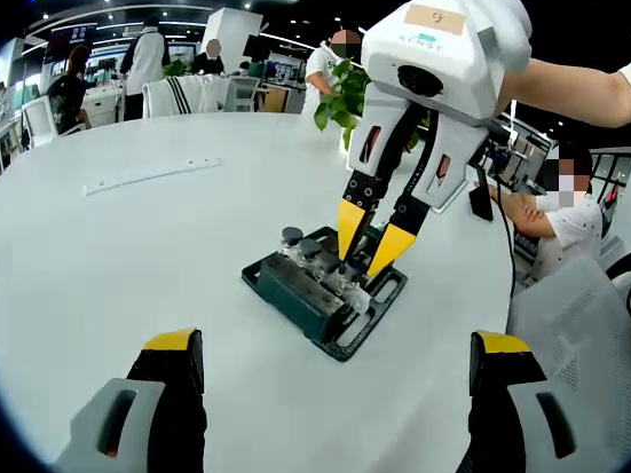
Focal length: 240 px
Q: Depth-wise, which is further back, the spot at x=168, y=326 or the spot at x=128, y=220?
A: The spot at x=128, y=220
Q: Please tell me the depth of the spot at x=259, y=290 as seen from the camera. Answer in m. Roughly is fine.
A: Approximately 0.22 m
Q: Is it the case that the spot at x=432, y=70 is closer to the camera than the spot at x=391, y=310?
A: Yes
Q: Compute the norm of the vector from the spot at x=365, y=184 to the spot at x=391, y=310. Answer in m. Roughly is fine.
A: Approximately 0.15 m
Q: What's the camera's distance to the spot at x=351, y=440? Answer in m. Roughly is fine.
A: Approximately 0.13 m
Q: Let me know the depth of the spot at x=365, y=184. Answer in m. Roughly is fine.
A: Approximately 0.16 m
